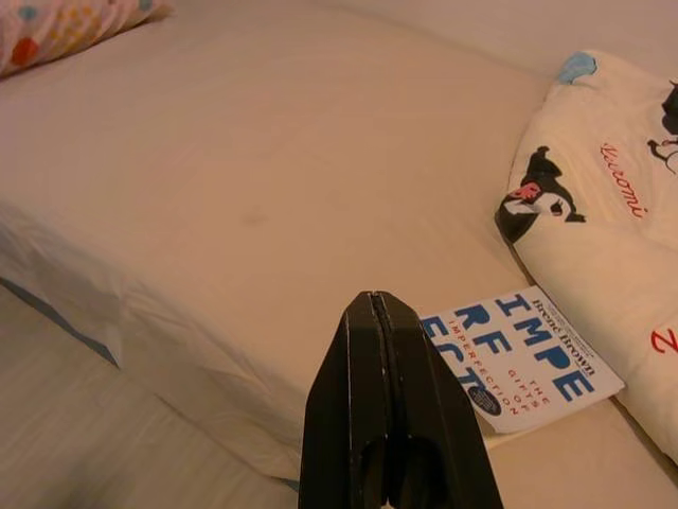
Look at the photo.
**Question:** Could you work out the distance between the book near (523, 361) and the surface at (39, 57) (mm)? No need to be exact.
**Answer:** Roughly 908 mm.

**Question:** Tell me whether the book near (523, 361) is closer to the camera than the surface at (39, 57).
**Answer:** Yes

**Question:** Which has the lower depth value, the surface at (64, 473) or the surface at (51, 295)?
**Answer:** I'd say the surface at (51, 295).

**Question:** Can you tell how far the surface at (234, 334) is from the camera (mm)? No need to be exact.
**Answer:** Close to 420 mm.

